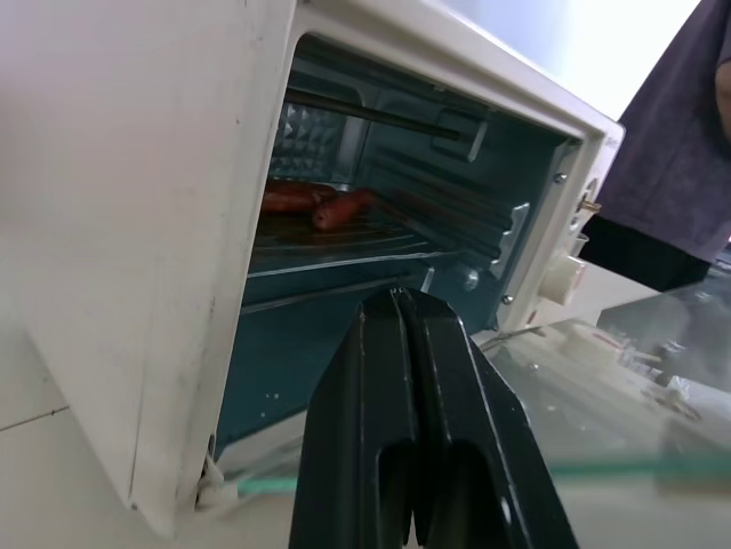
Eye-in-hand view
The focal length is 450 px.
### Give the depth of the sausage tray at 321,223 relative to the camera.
35.4 cm

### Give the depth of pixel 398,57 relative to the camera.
14.5 cm

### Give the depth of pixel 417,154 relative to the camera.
42.3 cm

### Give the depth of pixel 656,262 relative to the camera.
94.3 cm

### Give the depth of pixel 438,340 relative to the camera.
7.2 cm

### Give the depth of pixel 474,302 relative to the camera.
38.0 cm

